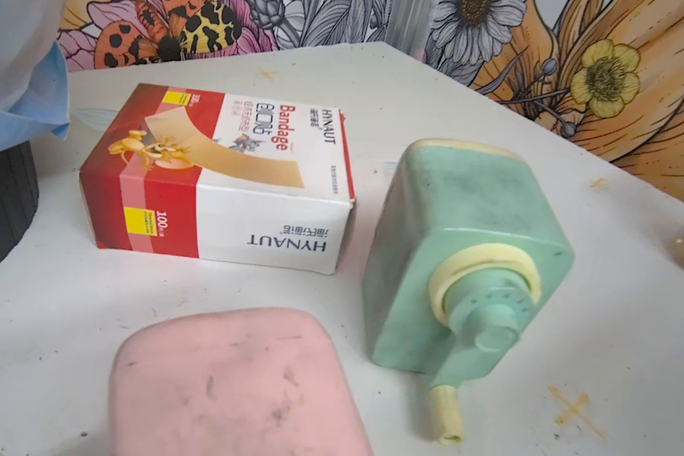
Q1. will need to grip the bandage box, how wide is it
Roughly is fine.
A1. 0.13 m

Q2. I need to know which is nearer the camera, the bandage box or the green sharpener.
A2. the green sharpener

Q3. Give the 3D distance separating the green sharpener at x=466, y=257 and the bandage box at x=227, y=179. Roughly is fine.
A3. 0.12 m

